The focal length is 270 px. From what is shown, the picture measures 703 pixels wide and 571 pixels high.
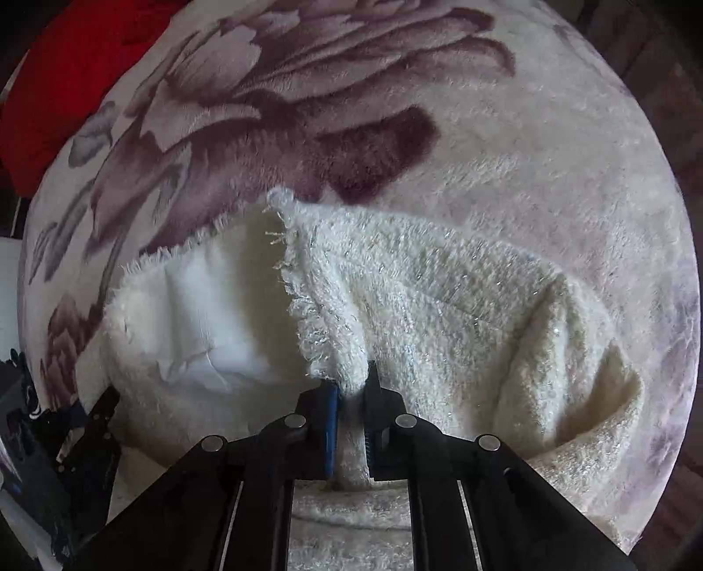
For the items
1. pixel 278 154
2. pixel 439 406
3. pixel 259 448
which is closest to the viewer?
pixel 259 448

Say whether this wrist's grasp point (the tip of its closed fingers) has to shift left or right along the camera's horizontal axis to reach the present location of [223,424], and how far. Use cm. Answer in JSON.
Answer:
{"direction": "left", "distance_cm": 7.3}

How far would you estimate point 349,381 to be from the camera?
10.6cm

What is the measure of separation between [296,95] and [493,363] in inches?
9.36

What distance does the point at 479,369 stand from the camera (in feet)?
0.398

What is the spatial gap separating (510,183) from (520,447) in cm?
16.3

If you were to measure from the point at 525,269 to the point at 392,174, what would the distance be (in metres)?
0.100

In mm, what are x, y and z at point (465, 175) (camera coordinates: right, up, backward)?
(76, 81, -154)

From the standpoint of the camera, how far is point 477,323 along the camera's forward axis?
12.3cm

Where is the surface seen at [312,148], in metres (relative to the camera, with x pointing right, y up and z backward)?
(-0.026, 0.105, -0.168)

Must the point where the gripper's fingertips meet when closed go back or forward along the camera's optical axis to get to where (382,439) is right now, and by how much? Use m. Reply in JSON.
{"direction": "back", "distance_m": 0.055}

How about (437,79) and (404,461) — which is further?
(437,79)

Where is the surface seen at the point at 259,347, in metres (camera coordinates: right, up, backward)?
(-0.047, -0.025, -0.133)

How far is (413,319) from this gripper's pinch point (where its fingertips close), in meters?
0.039

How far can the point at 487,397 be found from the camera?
11.9cm

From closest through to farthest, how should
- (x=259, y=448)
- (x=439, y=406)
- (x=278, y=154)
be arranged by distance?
(x=259, y=448)
(x=439, y=406)
(x=278, y=154)

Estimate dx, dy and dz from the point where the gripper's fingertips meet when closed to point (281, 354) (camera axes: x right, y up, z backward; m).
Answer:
(-0.036, 0.008, -0.002)

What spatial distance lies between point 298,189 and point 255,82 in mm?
142

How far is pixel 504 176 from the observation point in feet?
0.492

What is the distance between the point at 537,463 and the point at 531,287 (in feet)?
0.305

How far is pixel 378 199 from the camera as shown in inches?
6.30

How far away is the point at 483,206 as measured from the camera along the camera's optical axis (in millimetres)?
151

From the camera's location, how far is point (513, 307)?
120 millimetres

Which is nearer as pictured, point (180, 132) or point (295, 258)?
point (295, 258)

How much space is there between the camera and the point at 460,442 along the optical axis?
0.069 metres

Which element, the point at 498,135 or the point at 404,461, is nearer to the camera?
the point at 404,461

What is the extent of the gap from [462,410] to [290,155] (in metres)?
0.192
